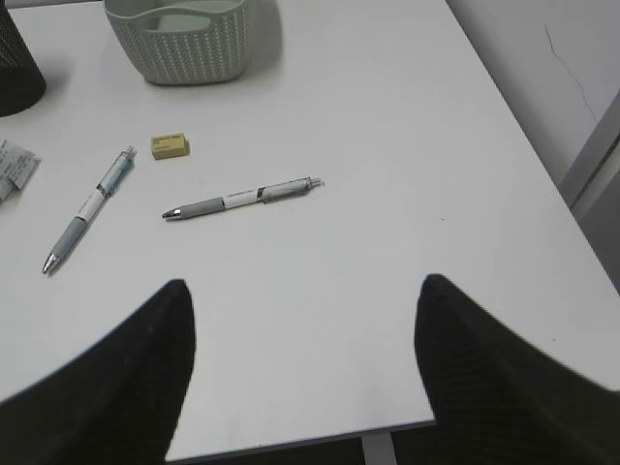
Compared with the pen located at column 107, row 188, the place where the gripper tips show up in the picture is lower.
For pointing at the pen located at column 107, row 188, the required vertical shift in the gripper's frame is down.
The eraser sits 0.378 m from the gripper's fingertips.
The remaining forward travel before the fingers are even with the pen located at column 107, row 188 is 0.309 m.
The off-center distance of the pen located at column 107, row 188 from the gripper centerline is 0.176 m to the left.
